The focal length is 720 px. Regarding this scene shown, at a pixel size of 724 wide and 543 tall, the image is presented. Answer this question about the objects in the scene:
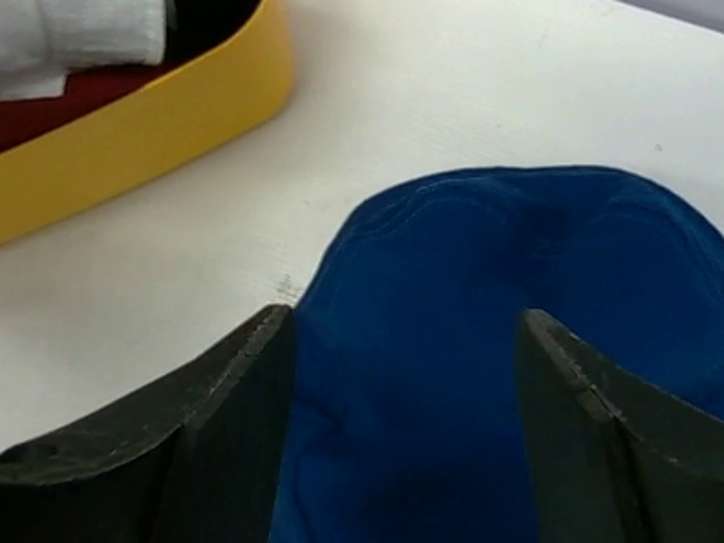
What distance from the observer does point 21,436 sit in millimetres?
440

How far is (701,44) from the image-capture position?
441 mm

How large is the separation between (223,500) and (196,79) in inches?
11.77

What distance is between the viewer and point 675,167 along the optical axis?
426 millimetres

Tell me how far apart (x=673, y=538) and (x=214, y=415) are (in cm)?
5.7

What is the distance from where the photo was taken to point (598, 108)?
440mm

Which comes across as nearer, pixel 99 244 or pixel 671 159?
pixel 671 159

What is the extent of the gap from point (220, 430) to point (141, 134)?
32.3 cm

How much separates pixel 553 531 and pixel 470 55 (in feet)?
1.295

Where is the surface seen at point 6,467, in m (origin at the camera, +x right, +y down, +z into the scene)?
(-0.034, 0.019, 0.072)

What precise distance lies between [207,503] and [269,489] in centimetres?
3.9

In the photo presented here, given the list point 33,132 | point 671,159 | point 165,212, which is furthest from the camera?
point 165,212

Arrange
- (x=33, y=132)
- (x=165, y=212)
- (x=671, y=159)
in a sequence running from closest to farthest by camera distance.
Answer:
(x=33, y=132)
(x=671, y=159)
(x=165, y=212)

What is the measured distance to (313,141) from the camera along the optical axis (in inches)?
18.04

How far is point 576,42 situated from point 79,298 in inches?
13.93

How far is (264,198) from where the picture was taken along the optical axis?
0.454 m

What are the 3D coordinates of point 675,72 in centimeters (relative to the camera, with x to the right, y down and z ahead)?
(20.0, -12.7, 43.9)

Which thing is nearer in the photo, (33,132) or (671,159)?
(33,132)

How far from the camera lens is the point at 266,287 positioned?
44.1 cm

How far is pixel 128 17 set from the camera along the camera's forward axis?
31.3cm

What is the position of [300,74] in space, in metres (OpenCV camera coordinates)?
(-0.040, -0.130, 0.470)

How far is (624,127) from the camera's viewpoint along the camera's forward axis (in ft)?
1.429

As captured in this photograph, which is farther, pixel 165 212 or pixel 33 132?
pixel 165 212
